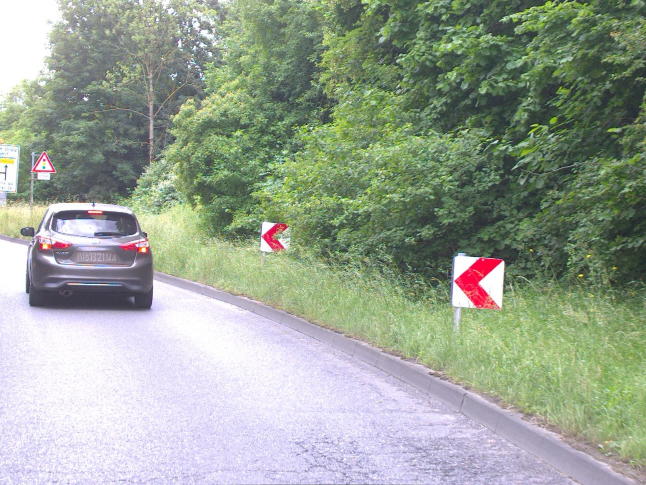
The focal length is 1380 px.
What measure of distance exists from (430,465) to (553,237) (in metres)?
9.40

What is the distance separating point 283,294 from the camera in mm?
20014

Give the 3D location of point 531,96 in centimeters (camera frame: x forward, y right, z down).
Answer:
(1815, 273, -190)

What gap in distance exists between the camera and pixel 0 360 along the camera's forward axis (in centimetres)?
1348

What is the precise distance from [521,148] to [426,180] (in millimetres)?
1479

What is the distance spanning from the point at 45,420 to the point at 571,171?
981cm

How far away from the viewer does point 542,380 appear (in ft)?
32.3

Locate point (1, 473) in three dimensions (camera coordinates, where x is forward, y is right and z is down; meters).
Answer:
(8.03, -1.87, 1.33)

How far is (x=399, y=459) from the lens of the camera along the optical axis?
8766 millimetres

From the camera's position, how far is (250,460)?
28.0 ft

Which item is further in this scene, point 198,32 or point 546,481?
point 198,32

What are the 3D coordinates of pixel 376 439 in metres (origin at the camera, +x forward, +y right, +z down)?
(9.54, 0.37, 1.34)

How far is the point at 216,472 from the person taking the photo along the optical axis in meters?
8.09

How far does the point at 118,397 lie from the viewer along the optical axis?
443 inches

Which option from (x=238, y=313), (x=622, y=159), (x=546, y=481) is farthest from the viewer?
(x=238, y=313)

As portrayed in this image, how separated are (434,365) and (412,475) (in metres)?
4.08

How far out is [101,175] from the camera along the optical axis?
69107mm

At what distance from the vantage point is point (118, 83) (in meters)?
63.5

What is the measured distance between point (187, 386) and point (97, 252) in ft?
25.3

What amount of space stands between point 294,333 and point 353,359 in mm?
3120

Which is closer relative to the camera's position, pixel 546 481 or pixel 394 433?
pixel 546 481

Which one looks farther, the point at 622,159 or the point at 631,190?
the point at 622,159

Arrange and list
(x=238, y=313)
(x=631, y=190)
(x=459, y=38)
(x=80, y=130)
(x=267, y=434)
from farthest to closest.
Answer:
(x=80, y=130), (x=238, y=313), (x=459, y=38), (x=631, y=190), (x=267, y=434)
